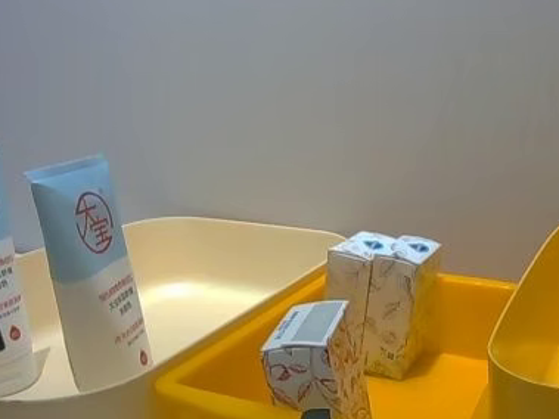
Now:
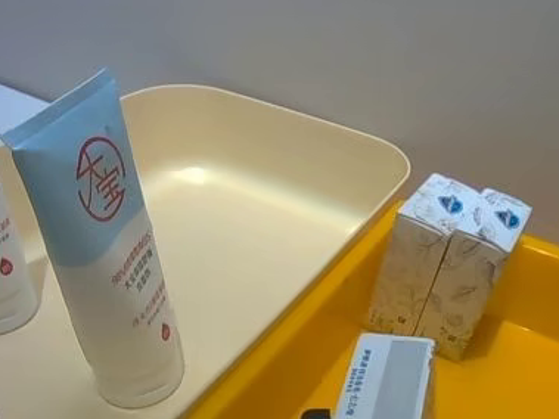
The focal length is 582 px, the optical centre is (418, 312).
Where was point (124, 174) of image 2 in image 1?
[112, 225]
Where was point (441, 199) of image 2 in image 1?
[365, 242]
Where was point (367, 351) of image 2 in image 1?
[296, 312]
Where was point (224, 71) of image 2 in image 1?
[200, 204]
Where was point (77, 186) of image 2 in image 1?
[75, 219]
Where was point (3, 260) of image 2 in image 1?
[13, 327]
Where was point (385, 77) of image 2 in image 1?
[323, 182]
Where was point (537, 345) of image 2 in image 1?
[471, 366]
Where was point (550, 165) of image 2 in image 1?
[459, 224]
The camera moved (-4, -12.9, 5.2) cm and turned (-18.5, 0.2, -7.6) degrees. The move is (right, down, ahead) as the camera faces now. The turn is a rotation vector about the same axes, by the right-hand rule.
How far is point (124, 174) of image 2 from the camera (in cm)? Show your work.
Same point in image 1: (112, 225)
Lens distortion: small
Without the rotation = (112, 225) rotated by (18.5, -0.2, 7.6) degrees = (101, -32)
Shift in y = -32 - 174 = -206 px
Pixels from centre = -32 - 312 = -344 px
Depth = (focal length · move down - pixels from centre · move ahead) / shift = (582 · (-12.9) - (-344) · 5.2) / (-206) = (-7507.8 - (-1788.8)) / (-206) = -5719 / (-206) = 27.8 cm
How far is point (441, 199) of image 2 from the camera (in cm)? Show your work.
Same point in image 1: (365, 242)
Lens distortion: small
Without the rotation = (365, 242) rotated by (18.5, -0.2, 7.6) degrees = (382, 29)
Shift in y = 29 - 199 = -170 px
Pixels from centre = 29 - 312 = -283 px
Depth = (focal length · move down - pixels from centre · move ahead) / shift = (582 · (-12.9) - (-283) · 5.2) / (-170) = (-7507.8 - (-1471.6)) / (-170) = -6036.2 / (-170) = 35.5 cm
